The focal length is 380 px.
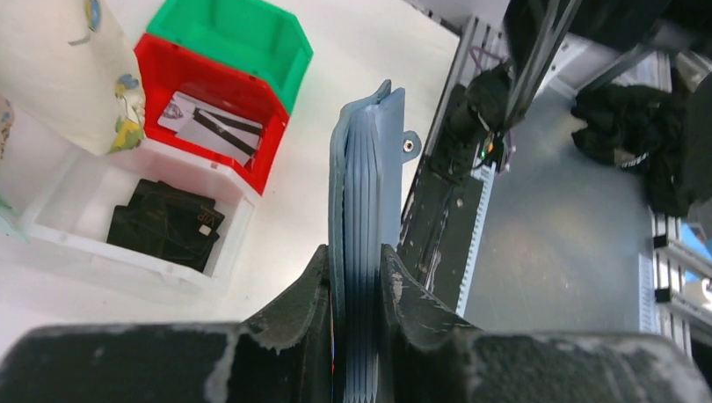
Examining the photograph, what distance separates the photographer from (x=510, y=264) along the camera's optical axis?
1.909ft

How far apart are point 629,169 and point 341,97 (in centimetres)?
62.9

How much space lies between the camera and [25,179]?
39.2 cm

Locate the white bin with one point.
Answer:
(142, 272)

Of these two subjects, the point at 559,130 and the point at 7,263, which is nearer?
the point at 7,263

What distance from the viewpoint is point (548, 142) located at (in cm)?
71.9

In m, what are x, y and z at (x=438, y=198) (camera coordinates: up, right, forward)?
(0.005, 0.125, 0.576)

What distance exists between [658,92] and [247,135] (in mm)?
814

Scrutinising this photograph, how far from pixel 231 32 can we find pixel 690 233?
0.962 meters

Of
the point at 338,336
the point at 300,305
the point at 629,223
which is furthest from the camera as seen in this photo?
the point at 629,223

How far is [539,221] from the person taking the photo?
637 millimetres

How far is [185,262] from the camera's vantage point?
412 mm

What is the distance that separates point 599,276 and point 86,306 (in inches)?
28.98

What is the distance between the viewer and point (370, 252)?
0.110 metres

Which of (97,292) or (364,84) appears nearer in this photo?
(97,292)

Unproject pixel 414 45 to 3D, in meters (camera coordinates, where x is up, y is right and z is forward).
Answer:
(0.281, 0.105, 0.682)

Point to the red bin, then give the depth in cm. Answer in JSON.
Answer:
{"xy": [267, 152], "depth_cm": 45.8}

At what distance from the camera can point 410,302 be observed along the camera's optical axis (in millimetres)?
89

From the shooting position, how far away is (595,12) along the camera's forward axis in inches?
7.47
